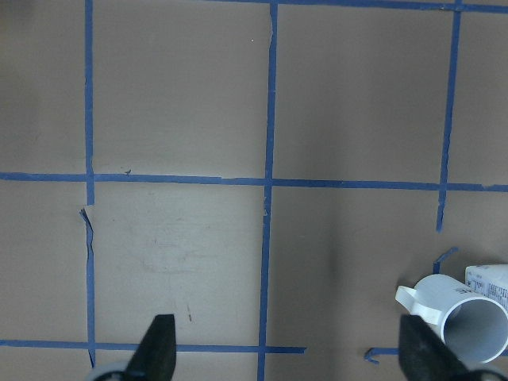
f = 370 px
How far should I advance the hand so its fingertips are level with the cup seen at x=470, y=321?
Answer: Roughly 12.4 inches.
left or right of the gripper, the cup seen at x=470, y=321?
Answer: Right.
